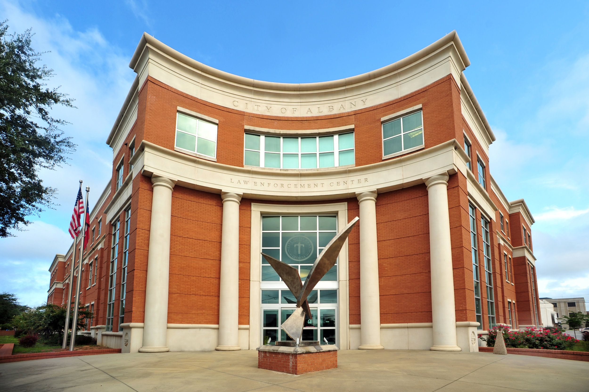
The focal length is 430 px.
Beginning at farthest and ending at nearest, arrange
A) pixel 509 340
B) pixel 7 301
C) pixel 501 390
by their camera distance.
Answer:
pixel 7 301
pixel 509 340
pixel 501 390

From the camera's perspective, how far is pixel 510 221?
39.7 m

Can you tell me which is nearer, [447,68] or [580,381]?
[580,381]

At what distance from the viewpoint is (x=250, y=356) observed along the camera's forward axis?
15.4 meters

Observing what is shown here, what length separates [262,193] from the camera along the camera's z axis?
21625 millimetres

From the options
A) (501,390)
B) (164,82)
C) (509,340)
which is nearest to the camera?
(501,390)

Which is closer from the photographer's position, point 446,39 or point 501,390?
point 501,390

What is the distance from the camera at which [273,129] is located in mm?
22891

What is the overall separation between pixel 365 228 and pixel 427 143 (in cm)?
498

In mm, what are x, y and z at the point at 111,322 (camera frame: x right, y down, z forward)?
(-9382, 6498, 21844)

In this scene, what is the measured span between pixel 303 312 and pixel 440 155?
35.8ft

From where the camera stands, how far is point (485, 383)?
8.80 meters

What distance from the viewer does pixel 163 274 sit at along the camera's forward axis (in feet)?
60.2

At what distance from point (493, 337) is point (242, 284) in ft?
37.4

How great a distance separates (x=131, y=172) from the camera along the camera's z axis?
2053cm

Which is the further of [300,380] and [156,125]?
[156,125]

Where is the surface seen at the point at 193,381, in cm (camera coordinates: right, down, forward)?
(-219, 402, 922)

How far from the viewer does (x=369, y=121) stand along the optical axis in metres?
22.0

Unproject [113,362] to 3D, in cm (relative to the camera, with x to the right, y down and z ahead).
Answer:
(-566, 520, 1331)

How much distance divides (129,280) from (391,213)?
1245cm

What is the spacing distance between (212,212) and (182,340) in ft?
19.9

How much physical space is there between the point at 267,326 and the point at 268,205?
6.04 meters

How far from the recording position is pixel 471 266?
1914cm
